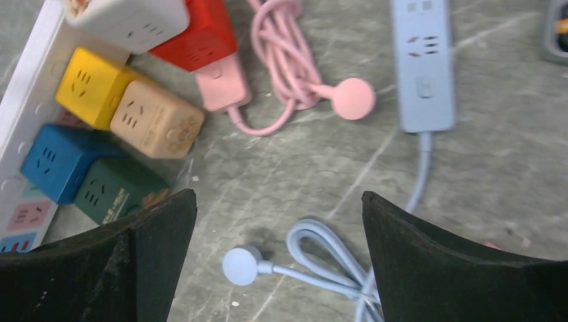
If the robot picked up the white plug located at (136,23), it would carry it to the pink plug located at (351,95) by moving it to the right in the frame.
Vertical direction in the photo, the pink socket block located at (30,212) to the yellow cube located at (97,78): up.
Taking the pink socket block located at (30,212) as reference, the white plug located at (136,23) appears on the right side in the photo.
Horizontal side of the yellow cube located at (97,78) where the fingertips appear: right
